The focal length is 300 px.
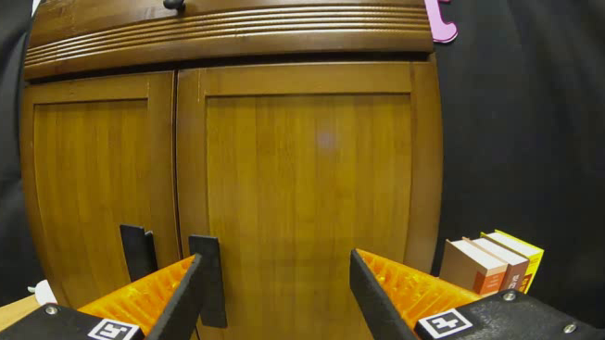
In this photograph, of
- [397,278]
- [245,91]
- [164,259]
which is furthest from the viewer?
[164,259]

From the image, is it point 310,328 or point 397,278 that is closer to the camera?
point 397,278

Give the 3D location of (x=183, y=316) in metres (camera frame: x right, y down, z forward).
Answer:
(-0.048, 0.075, 0.108)

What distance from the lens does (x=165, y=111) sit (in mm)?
289

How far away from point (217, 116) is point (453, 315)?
0.281m

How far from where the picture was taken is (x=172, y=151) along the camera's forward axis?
29.8 centimetres

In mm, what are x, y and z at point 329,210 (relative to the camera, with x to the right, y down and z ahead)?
(28, 49, 307)

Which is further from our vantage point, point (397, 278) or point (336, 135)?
point (336, 135)

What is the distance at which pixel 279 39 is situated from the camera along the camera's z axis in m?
0.268

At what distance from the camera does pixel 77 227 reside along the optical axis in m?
0.320

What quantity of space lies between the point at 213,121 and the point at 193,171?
0.213 ft

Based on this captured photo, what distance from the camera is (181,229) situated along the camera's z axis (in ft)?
1.030

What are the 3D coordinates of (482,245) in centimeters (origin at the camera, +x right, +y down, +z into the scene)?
(36.3, 19.1, 50.9)

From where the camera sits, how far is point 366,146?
29.4 cm

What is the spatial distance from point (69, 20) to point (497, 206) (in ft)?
4.008

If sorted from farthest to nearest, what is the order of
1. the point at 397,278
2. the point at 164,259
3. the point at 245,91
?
the point at 164,259 → the point at 245,91 → the point at 397,278

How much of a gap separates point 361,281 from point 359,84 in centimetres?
21.4

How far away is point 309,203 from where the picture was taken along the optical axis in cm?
30.6

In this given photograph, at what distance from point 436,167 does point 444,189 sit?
65.6cm

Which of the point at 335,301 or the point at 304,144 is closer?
the point at 304,144

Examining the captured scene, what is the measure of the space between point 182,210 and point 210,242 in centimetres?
5.1

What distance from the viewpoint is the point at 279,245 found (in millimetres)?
316

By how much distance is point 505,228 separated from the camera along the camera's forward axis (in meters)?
0.869
